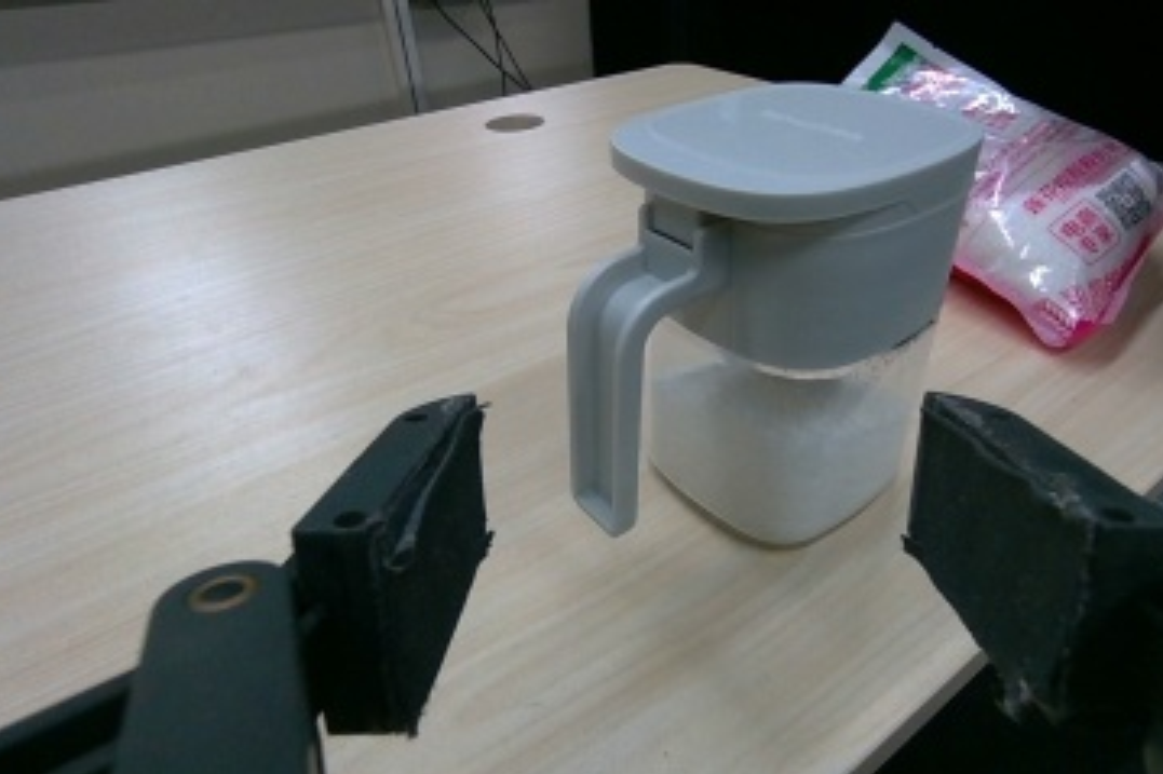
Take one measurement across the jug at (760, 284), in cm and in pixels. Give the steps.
Real size: about 12.7 cm
Edges: (706, 511), (809, 87)
Apparent size = sqrt((809 - 706)^2 + (511 - 87)^2) = 436 px
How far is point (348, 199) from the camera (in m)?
0.454
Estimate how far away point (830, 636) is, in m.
0.189
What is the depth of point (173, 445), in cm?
25.7
